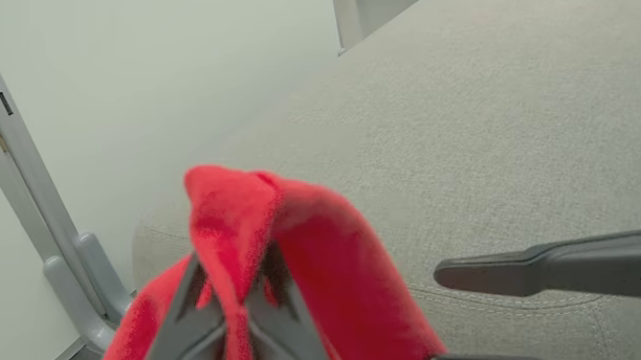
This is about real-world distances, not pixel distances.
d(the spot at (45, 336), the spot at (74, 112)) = 14.7 inches
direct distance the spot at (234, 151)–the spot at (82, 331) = 17.1 inches
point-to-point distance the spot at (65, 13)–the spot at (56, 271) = 16.2 inches
